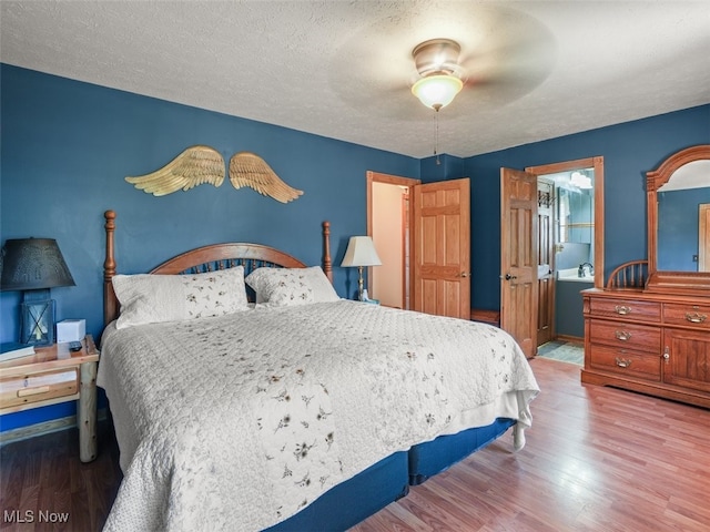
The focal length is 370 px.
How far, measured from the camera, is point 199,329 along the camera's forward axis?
2.25 m

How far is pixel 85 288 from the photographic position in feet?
8.81

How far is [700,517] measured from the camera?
5.66 feet

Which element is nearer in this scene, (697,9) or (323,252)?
(697,9)

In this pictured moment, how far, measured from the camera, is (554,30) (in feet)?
6.59

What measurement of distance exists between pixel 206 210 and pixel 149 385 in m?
2.11

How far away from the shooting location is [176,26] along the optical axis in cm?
198

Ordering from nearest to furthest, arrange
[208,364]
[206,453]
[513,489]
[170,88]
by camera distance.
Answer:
[206,453] → [208,364] → [513,489] → [170,88]

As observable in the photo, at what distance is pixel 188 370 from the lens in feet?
5.00

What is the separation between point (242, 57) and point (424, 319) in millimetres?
2011

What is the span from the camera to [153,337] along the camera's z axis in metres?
2.06

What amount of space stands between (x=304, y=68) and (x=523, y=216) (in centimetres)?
286

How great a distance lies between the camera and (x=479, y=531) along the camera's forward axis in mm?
1663

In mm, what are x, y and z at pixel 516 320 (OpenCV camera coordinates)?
(1743, 593, 4027)

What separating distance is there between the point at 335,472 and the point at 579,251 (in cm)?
558

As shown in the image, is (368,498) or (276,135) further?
(276,135)

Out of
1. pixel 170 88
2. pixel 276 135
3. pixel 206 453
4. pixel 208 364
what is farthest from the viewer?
pixel 276 135

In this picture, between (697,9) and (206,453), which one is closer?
(206,453)

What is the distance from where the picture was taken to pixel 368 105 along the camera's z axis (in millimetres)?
3072

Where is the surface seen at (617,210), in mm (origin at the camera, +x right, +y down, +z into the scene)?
(2571, -549, 3654)

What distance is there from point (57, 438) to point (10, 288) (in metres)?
1.11

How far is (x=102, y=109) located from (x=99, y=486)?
2489mm

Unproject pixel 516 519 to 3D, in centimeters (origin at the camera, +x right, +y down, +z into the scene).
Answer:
(75, 118, 174)
